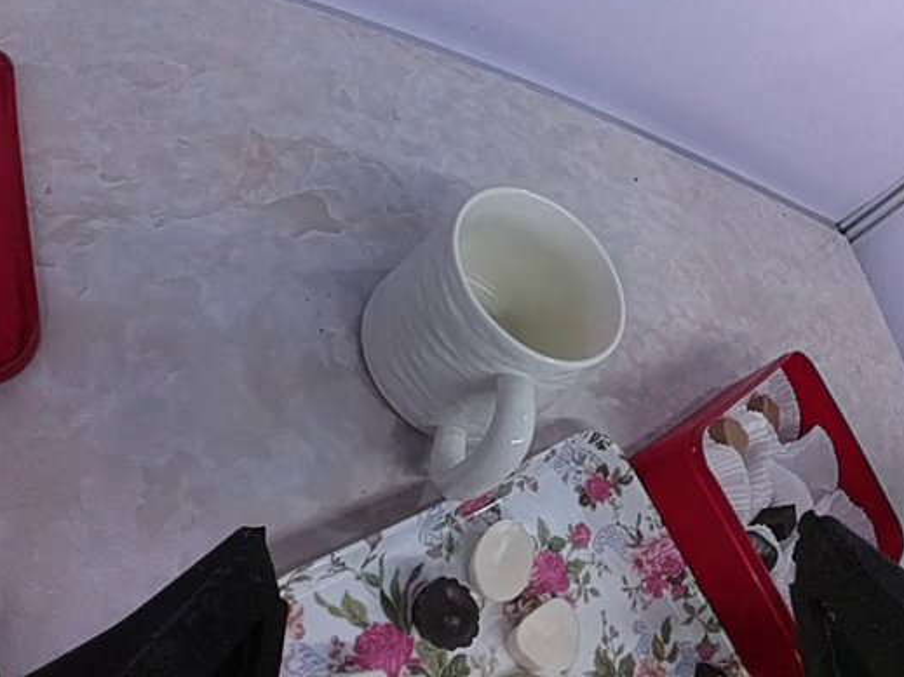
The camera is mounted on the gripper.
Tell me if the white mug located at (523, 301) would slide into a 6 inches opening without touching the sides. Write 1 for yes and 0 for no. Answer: 1
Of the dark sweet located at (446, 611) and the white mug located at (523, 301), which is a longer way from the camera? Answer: The white mug
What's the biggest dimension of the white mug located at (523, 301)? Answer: 4.8 inches
